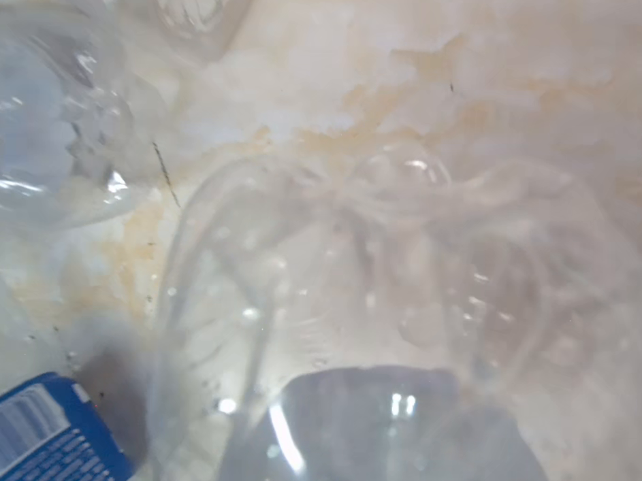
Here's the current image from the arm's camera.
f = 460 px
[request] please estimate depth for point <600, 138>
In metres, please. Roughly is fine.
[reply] 0.15 metres
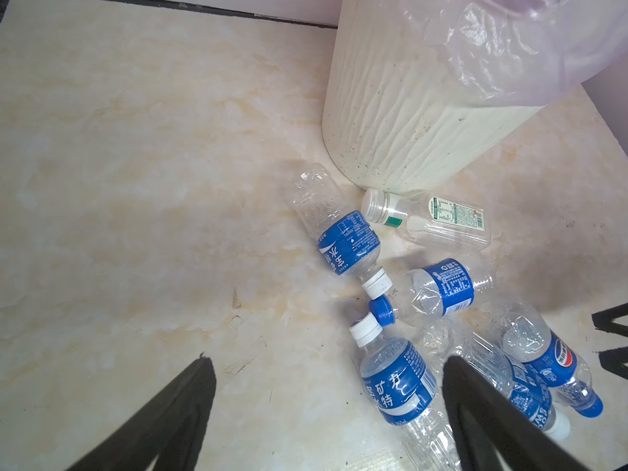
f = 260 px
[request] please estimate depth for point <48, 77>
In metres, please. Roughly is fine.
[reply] 0.35 metres
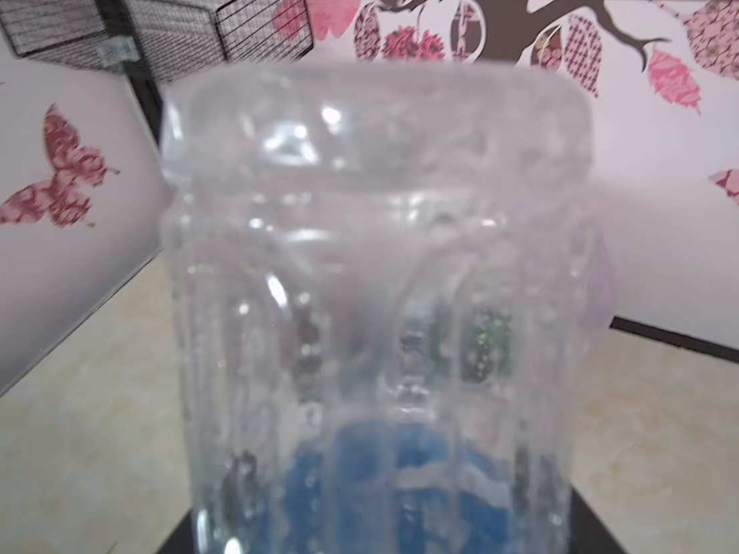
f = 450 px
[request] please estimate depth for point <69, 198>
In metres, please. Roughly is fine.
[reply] 0.71 metres
